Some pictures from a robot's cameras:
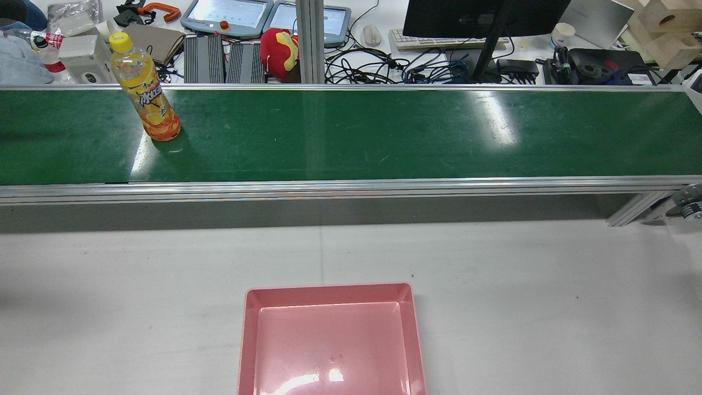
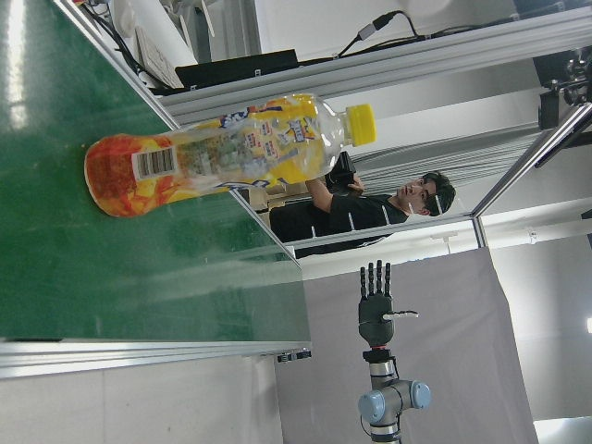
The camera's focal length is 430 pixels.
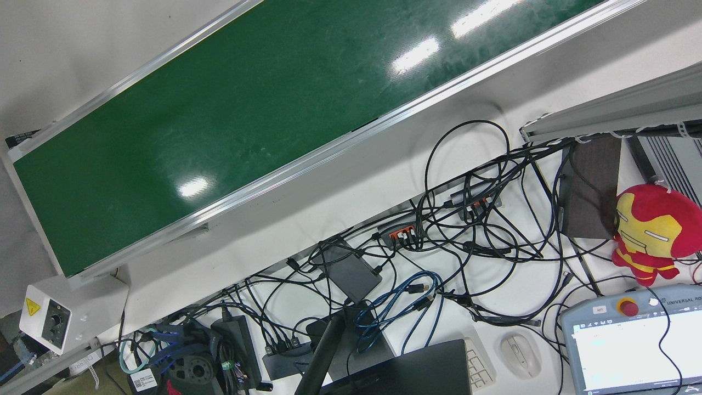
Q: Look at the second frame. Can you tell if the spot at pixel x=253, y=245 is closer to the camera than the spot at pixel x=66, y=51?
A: no
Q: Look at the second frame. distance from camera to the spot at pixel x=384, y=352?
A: The spot at pixel x=384, y=352 sits 51.4 in from the camera.
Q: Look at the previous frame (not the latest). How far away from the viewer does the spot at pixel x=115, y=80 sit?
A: The camera sees the spot at pixel x=115, y=80 at a depth of 15.4 in.
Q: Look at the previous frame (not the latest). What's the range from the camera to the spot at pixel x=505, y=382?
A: The z-distance from the camera to the spot at pixel x=505, y=382 is 62.5 in.
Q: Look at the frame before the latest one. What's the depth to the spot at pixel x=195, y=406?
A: The camera depth at the spot at pixel x=195, y=406 is 36.5 in.
